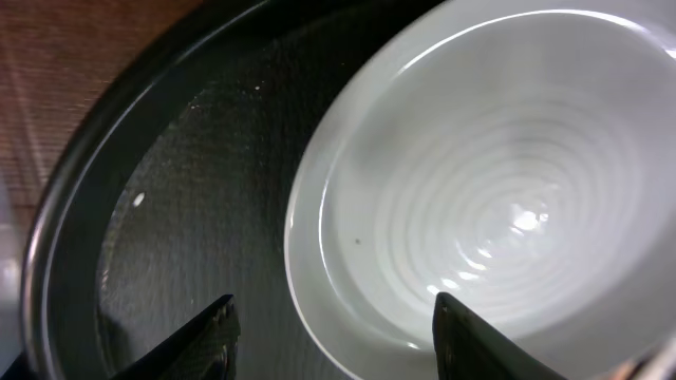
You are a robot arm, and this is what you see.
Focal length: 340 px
(1) From the camera, how far is the spot at [43, 212]?
1: 113 millimeters 2: 53 millimeters
Solution: 1
(2) What's the camera depth reading for the spot at [303, 79]?
1: 118 millimeters 2: 219 millimeters
Solution: 1
(3) Based on this photo, what's the distance between the spot at [43, 212] and the spot at [446, 21]?
1: 145 millimeters 2: 88 millimeters
Solution: 1
(4) What's the range from the camera to the spot at [446, 21]?
1: 106 millimeters 2: 151 millimeters
Solution: 1
(5) The spot at [616, 24] — depth?
1: 220 millimeters 2: 112 millimeters
Solution: 2
(6) At what distance from the camera does the spot at [172, 198] appear?
1: 14 millimeters 2: 30 millimeters 3: 63 millimeters 4: 132 millimeters
Solution: 4
(7) What depth would a depth sensor at the camera report for the spot at [471, 225]?
1: 502 millimeters 2: 271 millimeters 3: 928 millimeters 4: 147 millimeters
Solution: 4
